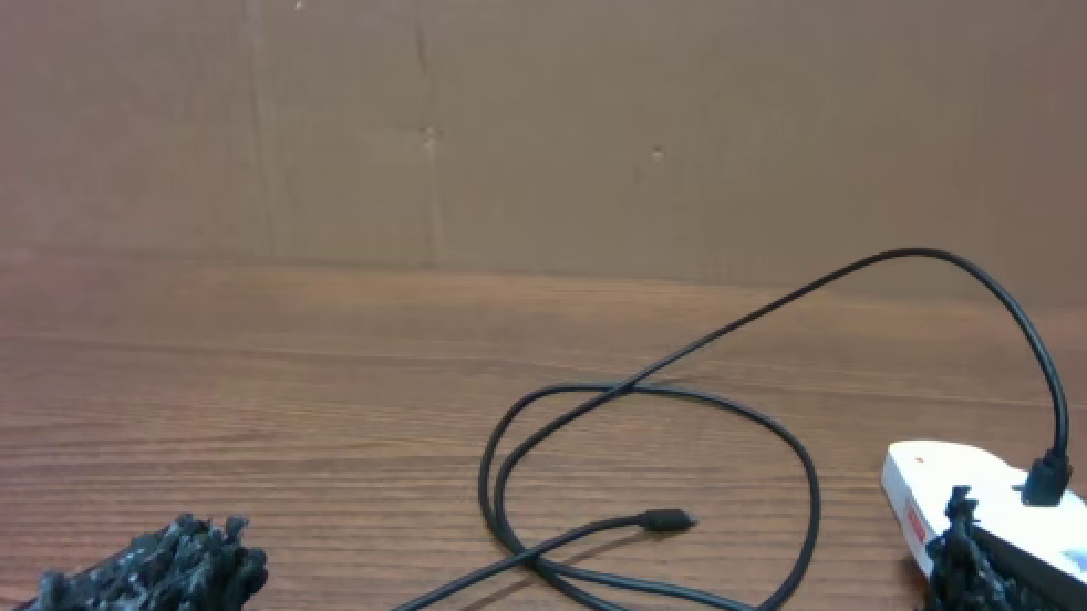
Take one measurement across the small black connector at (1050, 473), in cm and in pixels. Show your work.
Physical span: about 2.4 cm
Endpoints: (1036, 506), (1059, 453)
Apparent span = sqrt((1059 - 1036)^2 + (506 - 453)^2) = 58 px
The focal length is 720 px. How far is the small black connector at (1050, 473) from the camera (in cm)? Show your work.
Distance from the camera = focal length * physical span / apparent span = 720 * 2.4 / 58 = 29.8 cm
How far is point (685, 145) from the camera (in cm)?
59.3
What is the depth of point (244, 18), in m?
0.580
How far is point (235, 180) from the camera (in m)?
0.636
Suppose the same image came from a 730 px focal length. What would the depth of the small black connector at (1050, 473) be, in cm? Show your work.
Distance from the camera = focal length * physical span / apparent span = 730 * 2.4 / 58 = 30.2 cm
